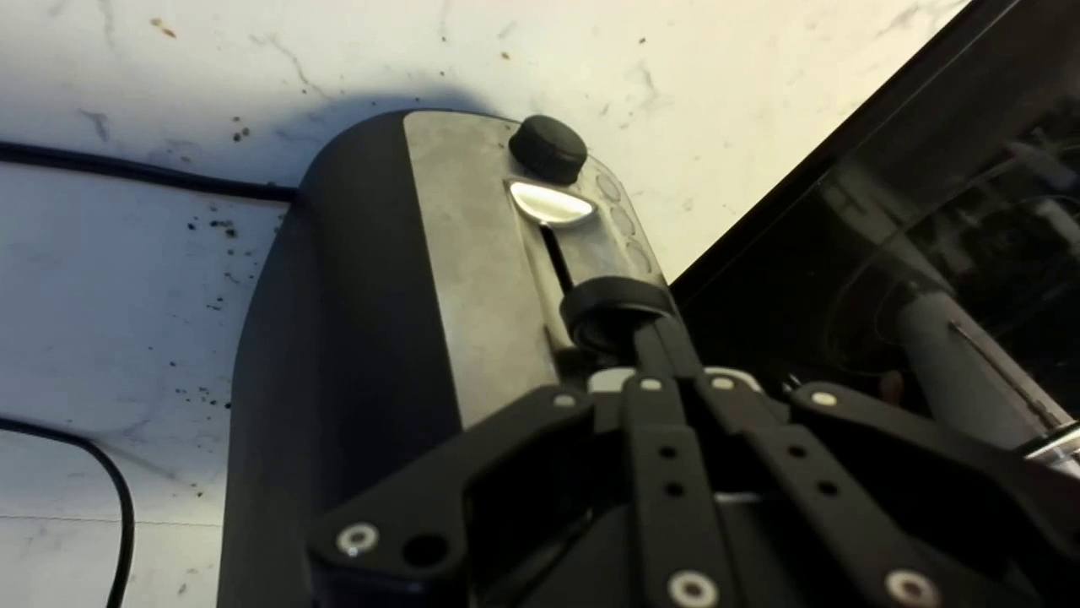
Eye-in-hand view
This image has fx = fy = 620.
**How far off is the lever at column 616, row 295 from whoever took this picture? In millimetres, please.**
Around 175 millimetres

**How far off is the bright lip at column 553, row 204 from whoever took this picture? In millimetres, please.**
Around 221 millimetres

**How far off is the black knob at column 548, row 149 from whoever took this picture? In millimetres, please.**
Around 224 millimetres

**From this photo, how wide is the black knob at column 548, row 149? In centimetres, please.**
Around 2.8 centimetres

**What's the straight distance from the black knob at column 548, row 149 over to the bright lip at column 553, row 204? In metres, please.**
Around 0.021 metres

